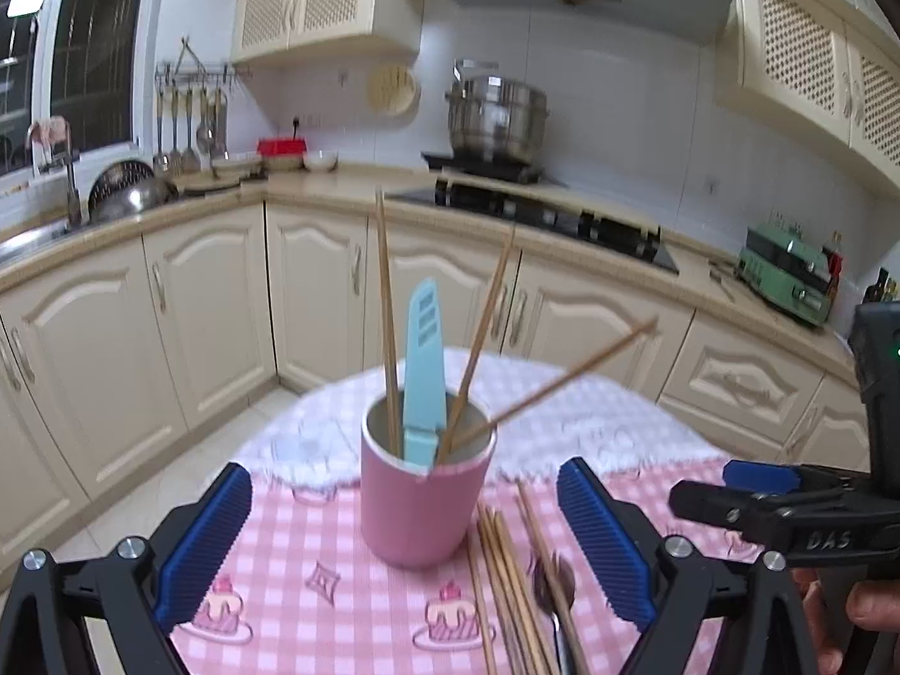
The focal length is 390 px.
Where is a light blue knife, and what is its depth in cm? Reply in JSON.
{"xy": [422, 370], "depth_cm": 25.7}
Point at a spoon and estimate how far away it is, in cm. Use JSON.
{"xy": [567, 579], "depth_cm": 23.9}
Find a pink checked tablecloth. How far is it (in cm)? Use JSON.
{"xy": [336, 650], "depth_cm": 19.5}
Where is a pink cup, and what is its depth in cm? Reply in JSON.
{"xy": [423, 504], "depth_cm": 21.0}
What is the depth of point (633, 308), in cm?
72.9
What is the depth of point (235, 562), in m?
0.239
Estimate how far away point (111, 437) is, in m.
0.885
